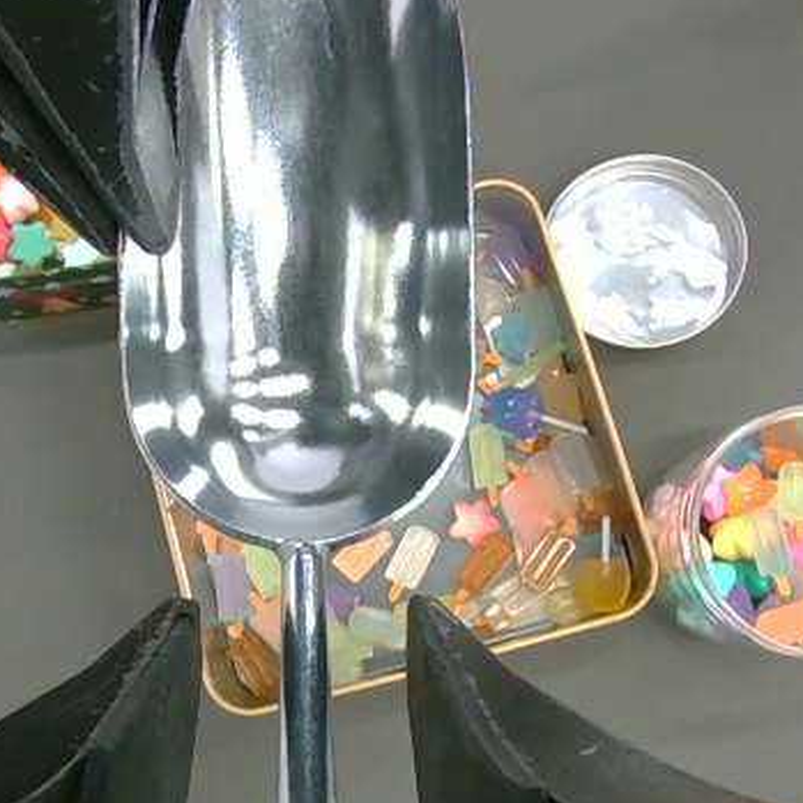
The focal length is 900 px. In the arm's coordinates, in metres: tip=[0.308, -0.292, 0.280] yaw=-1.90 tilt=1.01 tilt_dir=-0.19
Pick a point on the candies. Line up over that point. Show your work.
Candies: pixel (539, 509)
Going straight down, the gripper lands at: (298, 614)
Error right in the picture ≈ 0.050 m
Error up in the picture ≈ 0.043 m
Picture right, in the arm's axes = (cos(yaw), sin(yaw)) = (cos(-1.90), sin(-1.90)) = (-0.323, -0.946)
Picture up, in the arm's axes = (-sin(yaw), cos(yaw)) = (0.946, -0.323)
Move = error right * picture right + error up * picture up = 0.050 * (-0.323, -0.946) + 0.043 * (0.946, -0.323) = (0.025, -0.061) m
Goal = tip + move = (0.308, -0.292) + (0.025, -0.061) = (0.333, -0.353) m
Length of the move = sqrt(0.025^2 + (-0.061)^2) = 0.066 m
Lined up to begin with (within 0.02 m)? 0.066 >= 0.02, so no
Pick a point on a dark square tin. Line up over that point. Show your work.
Dark square tin: pixel (40, 297)
Going straight down, the gripper lands at: (298, 614)
Error right in the picture ≈ -0.175 m
Error up in the picture ≈ 0.146 m
Picture right, in the arm's axes = (cos(yaw), sin(yaw)) = (cos(-1.90), sin(-1.90)) = (-0.323, -0.946)
Picture up, in the arm's axes = (-sin(yaw), cos(yaw)) = (0.946, -0.323)
Move = error right * picture right + error up * picture up = -0.175 * (-0.323, -0.946) + 0.146 * (0.946, -0.323) = (0.195, 0.118) m
Goal = tip + move = (0.308, -0.292) + (0.195, 0.118) = (0.503, -0.174) m
Length of the move = sqrt(0.195^2 + 0.118^2) = 0.228 m
Lined up to begin with (within 0.02 m)? 0.228 >= 0.02, so no
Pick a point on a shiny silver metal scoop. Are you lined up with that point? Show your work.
Shiny silver metal scoop: pixel (293, 245)
Going straight down, the gripper lands at: (298, 614)
Error right in the picture ≈ 0.000 m
Error up in the picture ≈ 0.062 m
Picture right, in the arm's axes = (cos(yaw), sin(yaw)) = (cos(-1.90), sin(-1.90)) = (-0.323, -0.946)
Picture up, in the arm's axes = (-sin(yaw), cos(yaw)) = (0.946, -0.323)
Move = error right * picture right + error up * picture up = 0.000 * (-0.323, -0.946) + 0.062 * (0.946, -0.323) = (0.059, -0.020) m
Goal = tip + move = (0.308, -0.292) + (0.059, -0.020) = (0.367, -0.312) m
Length of the move = sqrt(0.059^2 + (-0.020)^2) = 0.062 m
Lined up (within 0.02 m)? 0.062 >= 0.02, so no
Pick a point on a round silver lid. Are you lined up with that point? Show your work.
Round silver lid: pixel (649, 249)
Going straight down, the gripper lands at: (298, 614)
Error right in the picture ≈ 0.102 m
Error up in the picture ≈ 0.160 m
Picture right, in the arm's axes = (cos(yaw), sin(yaw)) = (cos(-1.90), sin(-1.90)) = (-0.323, -0.946)
Picture up, in the arm's axes = (-sin(yaw), cos(yaw)) = (0.946, -0.323)
Move = error right * picture right + error up * picture up = 0.102 * (-0.323, -0.946) + 0.160 * (0.946, -0.323) = (0.118, -0.148) m
Goal = tip + move = (0.308, -0.292) + (0.118, -0.148) = (0.426, -0.440) m
Length of the move = sqrt(0.118^2 + (-0.148)^2) = 0.189 m
Lined up (within 0.02 m)? 0.189 >= 0.02, so no
